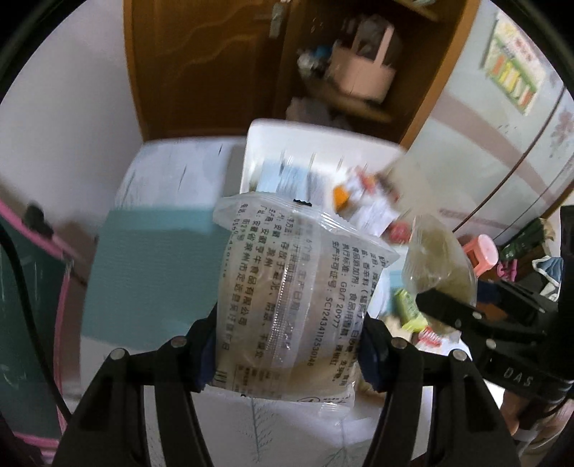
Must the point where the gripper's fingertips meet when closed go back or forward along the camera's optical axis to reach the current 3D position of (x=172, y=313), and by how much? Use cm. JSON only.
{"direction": "forward", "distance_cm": 11.9}

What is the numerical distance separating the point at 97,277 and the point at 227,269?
0.310 metres

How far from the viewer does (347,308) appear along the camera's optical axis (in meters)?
0.089

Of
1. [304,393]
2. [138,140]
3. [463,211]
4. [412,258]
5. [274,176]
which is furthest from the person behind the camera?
[138,140]

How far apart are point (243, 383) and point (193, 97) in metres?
1.349

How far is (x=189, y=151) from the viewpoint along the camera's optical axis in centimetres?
40.5

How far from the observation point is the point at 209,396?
0.673ft

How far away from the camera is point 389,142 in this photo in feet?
2.104

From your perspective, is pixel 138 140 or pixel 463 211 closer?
pixel 463 211

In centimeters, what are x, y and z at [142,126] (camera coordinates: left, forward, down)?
(90.7, 104.3, -74.3)

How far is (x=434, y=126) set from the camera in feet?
1.748

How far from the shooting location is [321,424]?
8.00 inches

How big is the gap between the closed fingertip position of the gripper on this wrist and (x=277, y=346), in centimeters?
4.7

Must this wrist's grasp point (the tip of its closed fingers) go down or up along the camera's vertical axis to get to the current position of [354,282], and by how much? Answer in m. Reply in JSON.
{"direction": "up", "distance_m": 0.018}

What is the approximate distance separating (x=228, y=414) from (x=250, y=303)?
217 millimetres

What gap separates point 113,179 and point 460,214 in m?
1.956

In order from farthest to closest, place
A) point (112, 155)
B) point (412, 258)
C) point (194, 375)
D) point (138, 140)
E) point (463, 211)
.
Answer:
point (138, 140) > point (463, 211) > point (112, 155) > point (412, 258) > point (194, 375)

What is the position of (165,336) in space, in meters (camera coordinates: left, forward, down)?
(0.151, 0.233, 0.117)

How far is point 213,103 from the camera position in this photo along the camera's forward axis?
40.35 inches

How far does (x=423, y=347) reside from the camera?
25.6 cm

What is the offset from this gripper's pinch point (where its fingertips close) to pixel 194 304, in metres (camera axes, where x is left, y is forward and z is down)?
(0.118, 0.131, 0.044)

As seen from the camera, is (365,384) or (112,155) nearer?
(365,384)

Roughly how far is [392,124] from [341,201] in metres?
0.495

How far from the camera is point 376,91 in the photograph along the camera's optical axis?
0.585 metres

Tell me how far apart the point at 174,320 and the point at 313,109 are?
103.5cm

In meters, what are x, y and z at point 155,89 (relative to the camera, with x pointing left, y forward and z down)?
(0.741, 0.859, -0.875)

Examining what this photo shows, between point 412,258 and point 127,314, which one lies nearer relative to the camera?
point 412,258
